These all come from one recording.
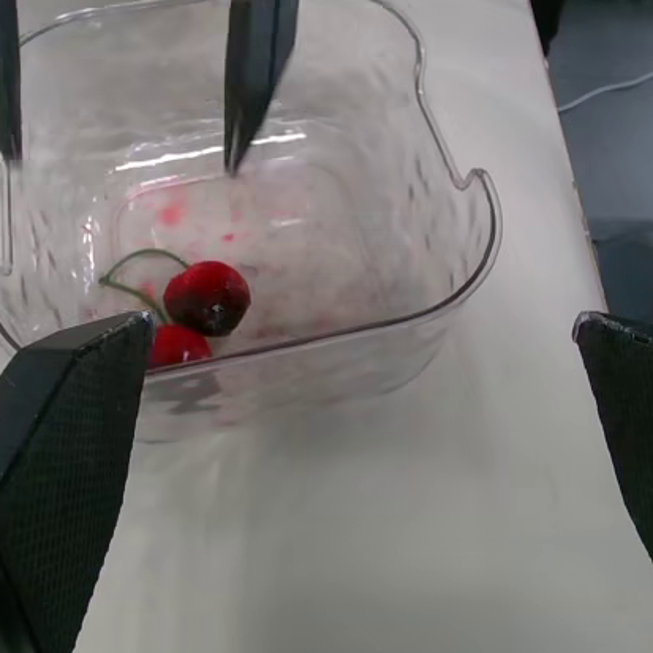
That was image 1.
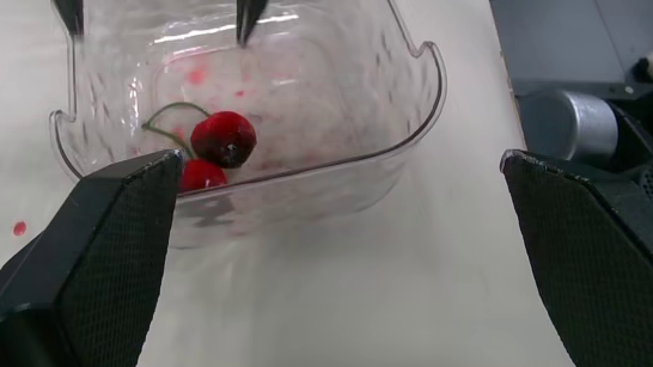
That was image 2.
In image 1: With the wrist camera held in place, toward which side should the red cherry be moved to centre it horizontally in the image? right
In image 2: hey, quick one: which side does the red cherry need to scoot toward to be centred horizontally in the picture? right
